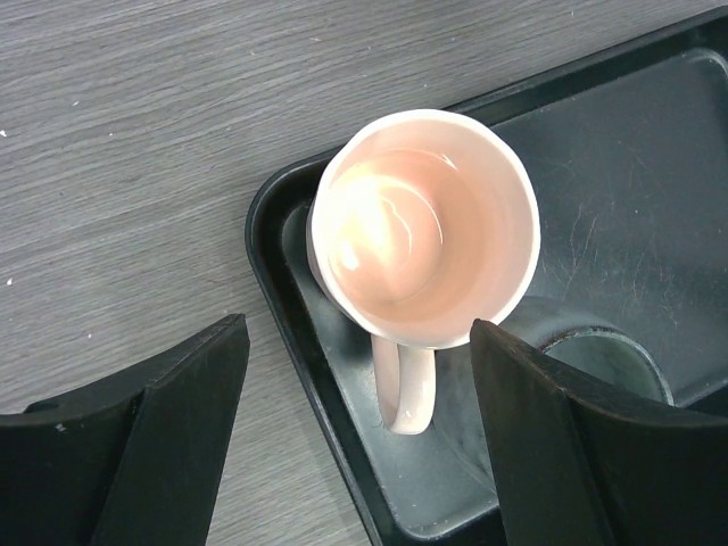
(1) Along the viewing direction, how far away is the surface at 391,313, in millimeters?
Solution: About 215 mm from the camera.
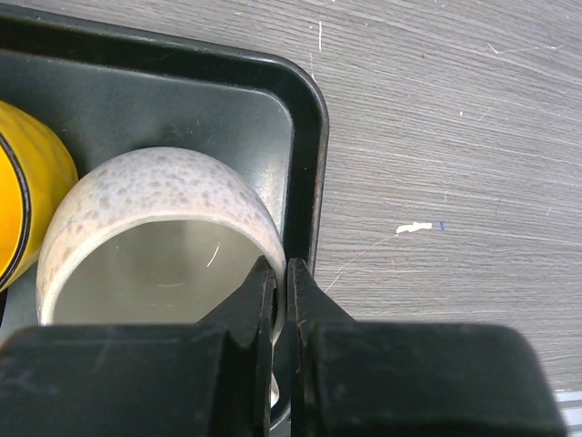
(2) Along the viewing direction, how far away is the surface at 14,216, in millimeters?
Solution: About 119 mm from the camera.
